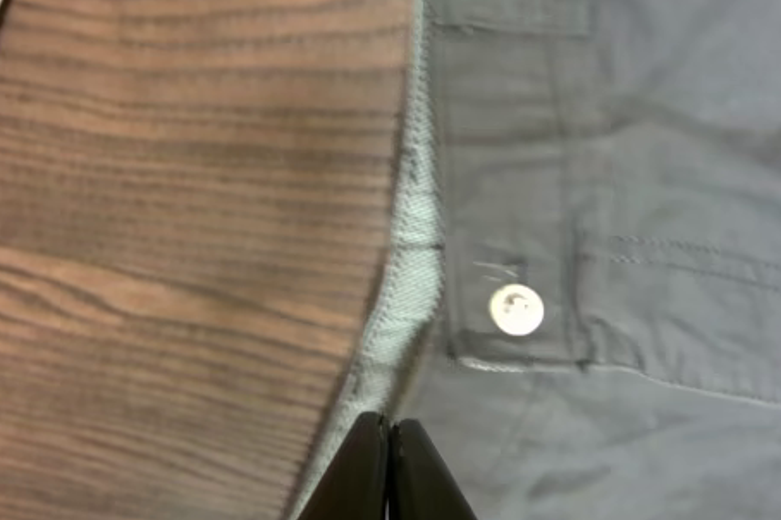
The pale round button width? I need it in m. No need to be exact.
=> Around 0.02 m
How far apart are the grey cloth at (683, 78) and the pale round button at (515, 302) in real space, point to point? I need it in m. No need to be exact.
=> Around 0.09 m
